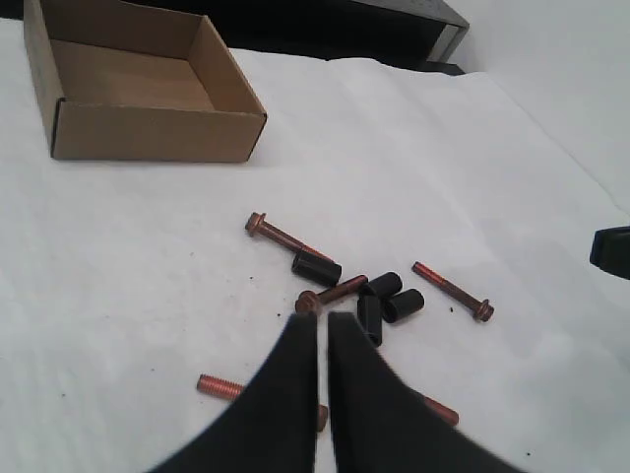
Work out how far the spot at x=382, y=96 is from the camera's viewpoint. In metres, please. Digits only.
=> 0.640
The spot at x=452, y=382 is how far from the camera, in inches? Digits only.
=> 13.6
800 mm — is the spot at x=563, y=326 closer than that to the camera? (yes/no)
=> Yes.
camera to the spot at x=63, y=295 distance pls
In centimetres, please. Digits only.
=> 26.9
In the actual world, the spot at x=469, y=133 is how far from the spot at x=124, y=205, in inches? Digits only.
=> 19.8
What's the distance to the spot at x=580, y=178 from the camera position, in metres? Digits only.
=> 0.743
